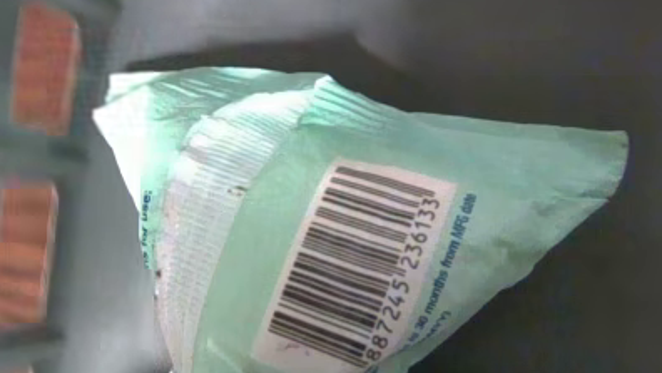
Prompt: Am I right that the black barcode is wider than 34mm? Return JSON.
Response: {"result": false}

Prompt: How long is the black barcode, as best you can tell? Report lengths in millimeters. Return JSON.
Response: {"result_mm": 24}

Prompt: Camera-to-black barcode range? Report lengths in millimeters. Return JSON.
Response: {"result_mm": 69}

